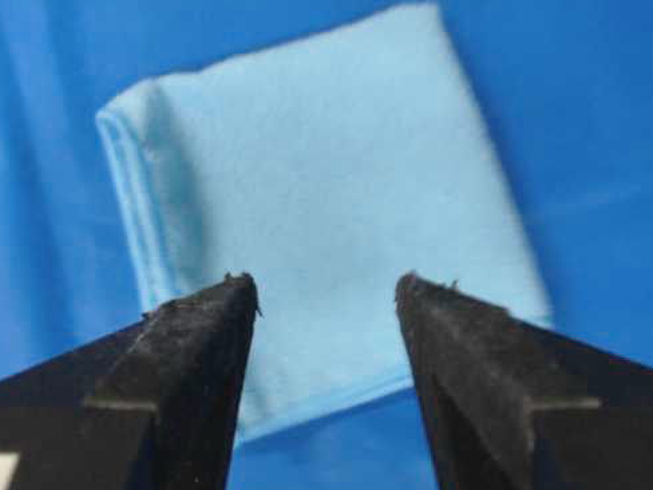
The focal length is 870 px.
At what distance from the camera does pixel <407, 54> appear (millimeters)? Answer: 366 millimeters
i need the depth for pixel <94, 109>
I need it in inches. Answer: 14.5 inches
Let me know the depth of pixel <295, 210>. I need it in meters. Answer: 0.348 meters
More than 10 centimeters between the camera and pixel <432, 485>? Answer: yes
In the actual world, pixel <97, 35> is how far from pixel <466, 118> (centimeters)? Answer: 16.3 centimeters
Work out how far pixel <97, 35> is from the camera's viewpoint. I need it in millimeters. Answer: 378 millimeters
